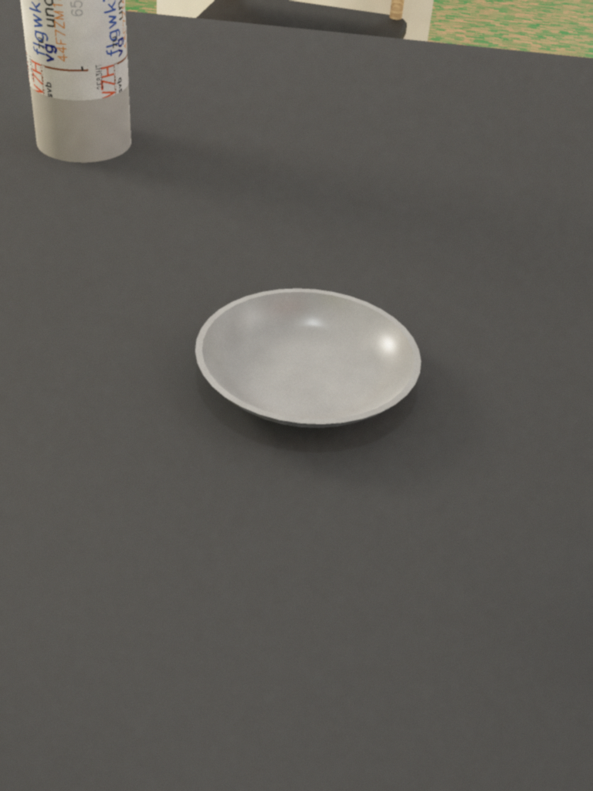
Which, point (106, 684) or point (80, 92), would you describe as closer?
point (106, 684)

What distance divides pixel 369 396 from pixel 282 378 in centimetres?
4.0

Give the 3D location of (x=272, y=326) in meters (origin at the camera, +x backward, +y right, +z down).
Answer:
(-0.457, -0.011, -0.033)

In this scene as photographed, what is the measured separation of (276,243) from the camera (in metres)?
0.533

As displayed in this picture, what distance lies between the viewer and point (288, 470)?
0.392m

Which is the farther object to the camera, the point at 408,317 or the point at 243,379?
the point at 408,317

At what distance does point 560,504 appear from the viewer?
38.6cm

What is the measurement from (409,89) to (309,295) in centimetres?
33.1

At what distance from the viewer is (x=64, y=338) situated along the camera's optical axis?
1.480ft

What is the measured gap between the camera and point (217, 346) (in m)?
0.434

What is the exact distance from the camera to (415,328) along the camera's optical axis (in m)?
0.477

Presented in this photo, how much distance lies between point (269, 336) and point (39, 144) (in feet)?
0.806

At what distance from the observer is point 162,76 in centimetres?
71.3

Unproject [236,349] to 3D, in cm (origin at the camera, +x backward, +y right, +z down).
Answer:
(-44.2, -2.8, -2.1)

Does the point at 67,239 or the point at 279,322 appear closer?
the point at 279,322

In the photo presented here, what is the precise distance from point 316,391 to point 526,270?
0.558ft

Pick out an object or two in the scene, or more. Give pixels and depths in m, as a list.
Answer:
- bowl (307, 357): 0.446 m

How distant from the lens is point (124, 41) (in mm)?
572
